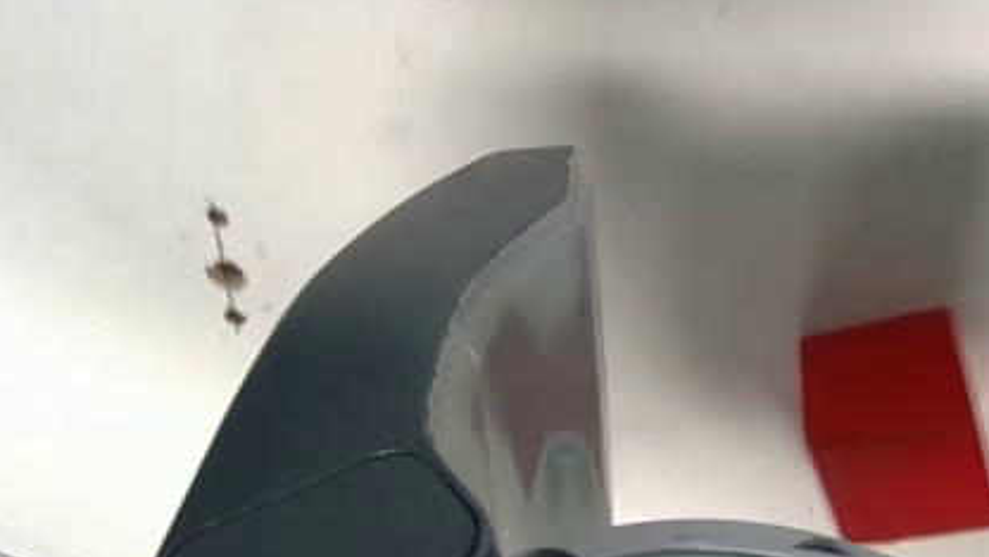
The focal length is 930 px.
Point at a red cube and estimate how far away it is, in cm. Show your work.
Position in the image: (899, 422)
Endpoints: (870, 323), (917, 539)
Apparent size = sqrt((917 - 870)^2 + (539 - 323)^2) = 221 px
Actual size: about 5.4 cm
Distance from the camera = focal length * actual size / apparent size = 930 * 5.4 / 221 = 22.7 cm
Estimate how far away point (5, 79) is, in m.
0.238
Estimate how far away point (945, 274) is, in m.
0.231
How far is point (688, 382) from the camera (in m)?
0.266
